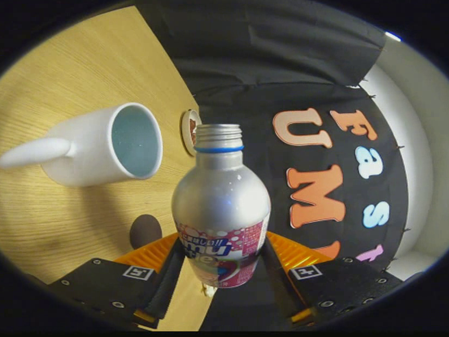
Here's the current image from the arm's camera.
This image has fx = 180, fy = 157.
Input: Someone behind the camera is looking at the bottle located at (x=221, y=202). Which way should they turn their head to see the white cup, right or left?
Options: right | left
Output: left
Input: The dark round coaster located at (x=146, y=231) sits toward which compass direction, west or east, if this photo was taken with the camera level and looking south?
Options: west | east
Output: east
Input: An arm moving in from the image's left side grabs the first object it reaches horizontally. Which is it, the white cup or the bottle located at (x=221, y=202)?
Options: the bottle | the white cup
Output: the white cup
